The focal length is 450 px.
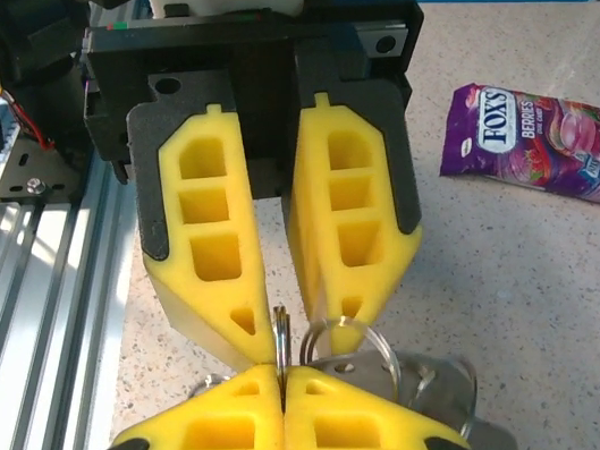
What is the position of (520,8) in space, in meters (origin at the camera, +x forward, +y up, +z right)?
(0.637, 0.306, 0.310)

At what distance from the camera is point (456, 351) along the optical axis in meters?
0.313

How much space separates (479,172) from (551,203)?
70 millimetres

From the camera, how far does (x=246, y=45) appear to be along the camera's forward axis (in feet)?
0.379

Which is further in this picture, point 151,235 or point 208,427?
point 151,235

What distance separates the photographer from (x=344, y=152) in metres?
0.116

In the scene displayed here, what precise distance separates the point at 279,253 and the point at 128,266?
117 mm

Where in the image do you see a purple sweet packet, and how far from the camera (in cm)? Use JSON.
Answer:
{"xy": [543, 147], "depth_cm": 40.7}

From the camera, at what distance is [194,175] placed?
111 mm

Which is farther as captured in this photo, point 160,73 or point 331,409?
point 160,73

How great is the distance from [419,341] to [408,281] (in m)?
0.049

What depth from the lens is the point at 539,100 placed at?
0.446 metres

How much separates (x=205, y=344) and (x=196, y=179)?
1.49 inches

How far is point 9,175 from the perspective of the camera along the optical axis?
36.8cm

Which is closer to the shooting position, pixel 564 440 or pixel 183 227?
pixel 183 227

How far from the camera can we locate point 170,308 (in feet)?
0.326

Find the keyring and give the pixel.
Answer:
[279, 338]

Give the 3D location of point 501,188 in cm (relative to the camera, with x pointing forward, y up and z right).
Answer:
(41.3, 3.3, 18.4)

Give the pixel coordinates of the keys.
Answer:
(447, 389)

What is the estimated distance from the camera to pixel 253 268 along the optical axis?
0.325 feet
